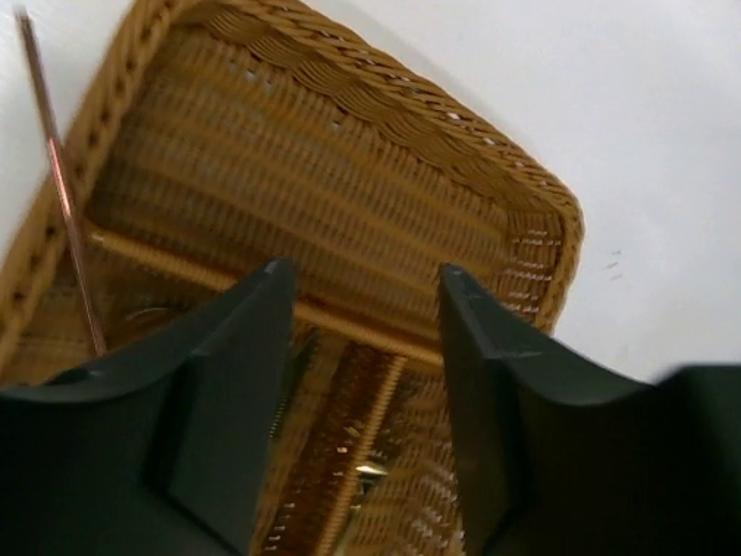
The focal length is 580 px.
the thin copper chopstick @ (x=72, y=229) offset from gripper (L/R) (mm; use signs: + is right): -111
the thin copper chopstick @ (x=72, y=229) along-axis distance ahead of gripper (mm): 47
